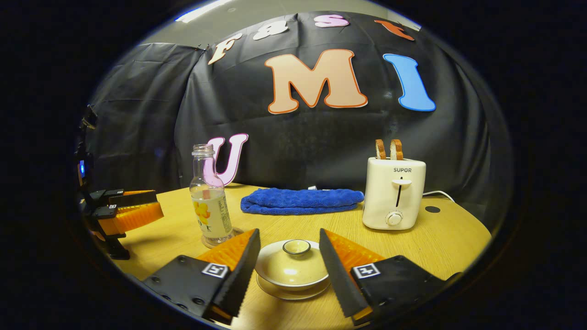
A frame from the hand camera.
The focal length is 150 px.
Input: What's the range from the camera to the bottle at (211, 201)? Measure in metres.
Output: About 0.210 m from the camera.
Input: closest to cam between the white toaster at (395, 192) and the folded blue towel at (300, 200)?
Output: The white toaster is in front.
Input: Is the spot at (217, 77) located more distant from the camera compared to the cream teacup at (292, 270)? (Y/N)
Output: Y.
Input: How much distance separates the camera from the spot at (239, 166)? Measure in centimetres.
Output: Its depth is about 72.6 cm.
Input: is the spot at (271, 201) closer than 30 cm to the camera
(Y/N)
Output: N.
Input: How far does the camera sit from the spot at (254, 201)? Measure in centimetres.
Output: It's 40.6 cm away.
